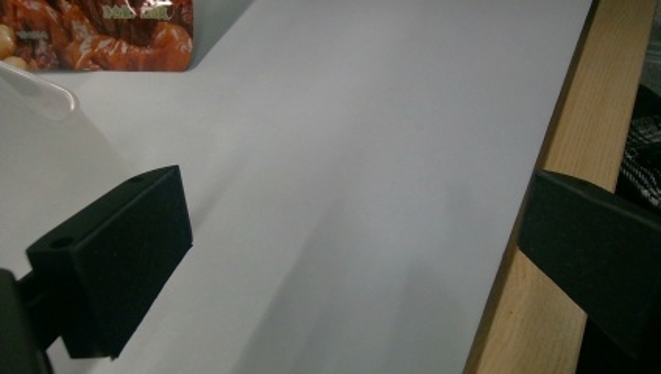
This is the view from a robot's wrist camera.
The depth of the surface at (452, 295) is 120 mm.
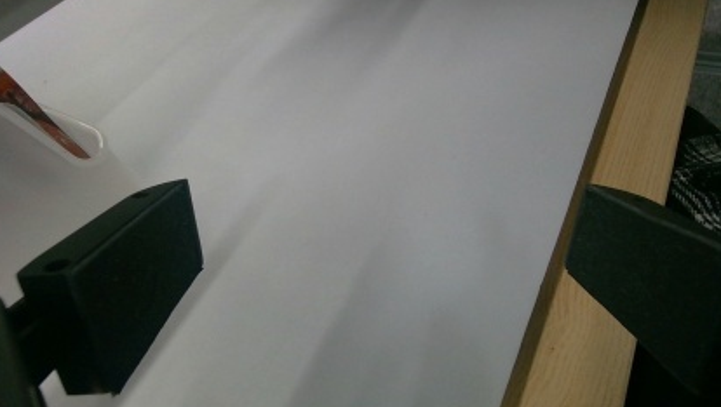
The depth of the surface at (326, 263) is 156 mm.
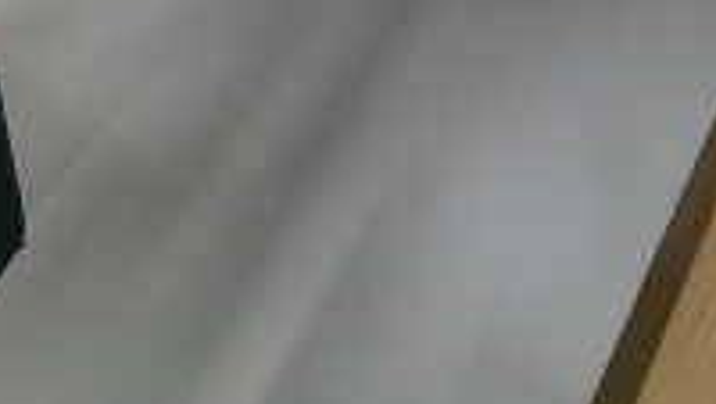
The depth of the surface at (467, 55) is 170 mm.
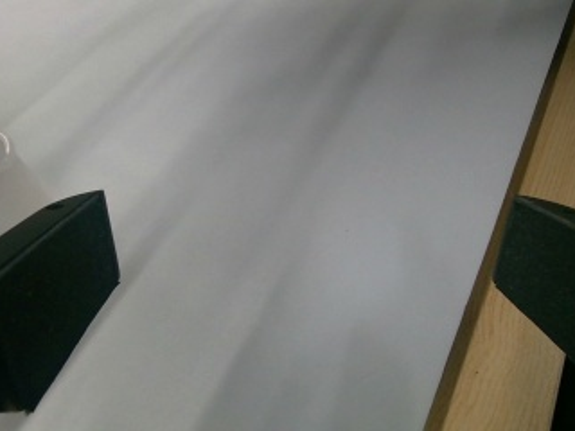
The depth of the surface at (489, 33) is 214 mm.
